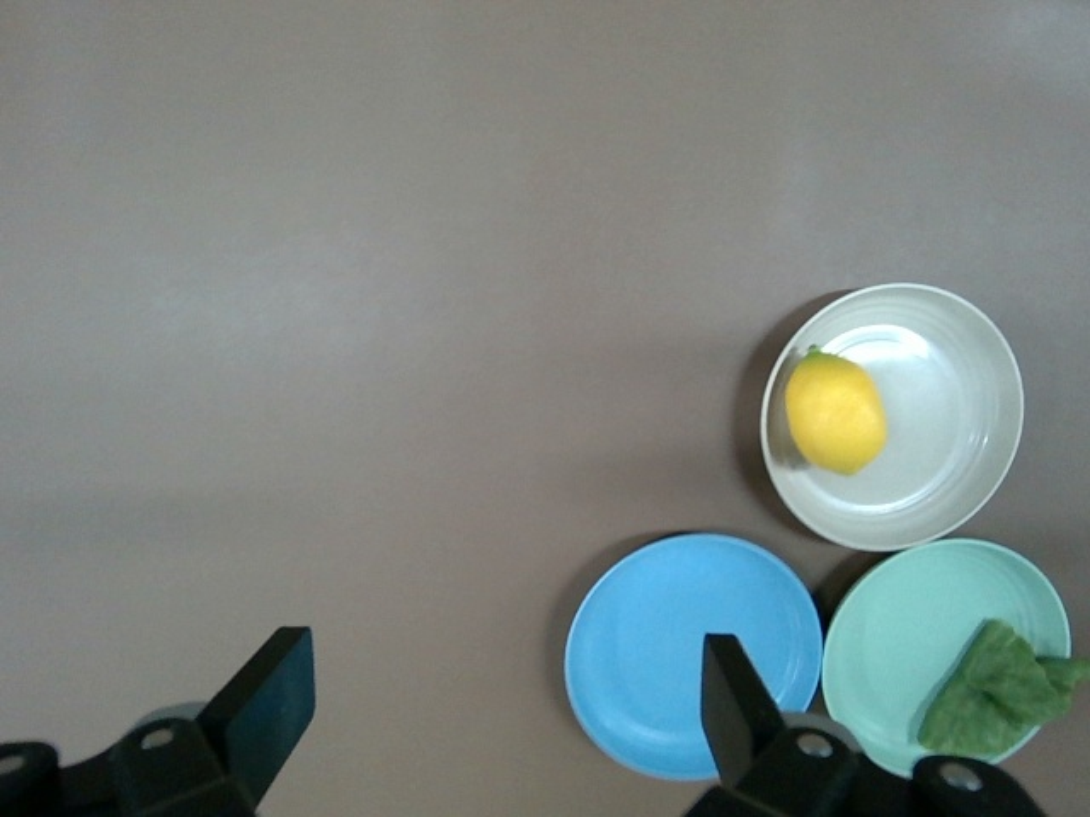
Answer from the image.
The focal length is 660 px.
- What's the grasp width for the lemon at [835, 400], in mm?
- 69 mm
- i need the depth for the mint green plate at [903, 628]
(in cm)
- 52.2 cm
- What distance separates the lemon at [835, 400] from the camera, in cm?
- 43.8 cm
